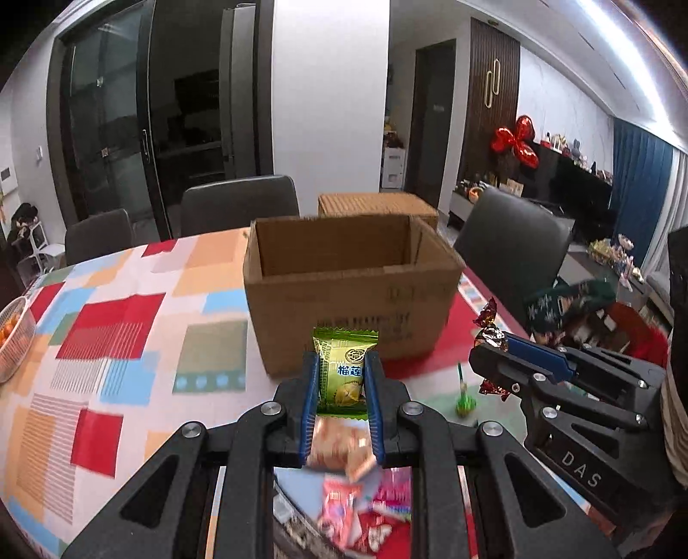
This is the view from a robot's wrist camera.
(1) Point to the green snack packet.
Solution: 344,370
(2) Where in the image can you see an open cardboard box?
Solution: 348,297
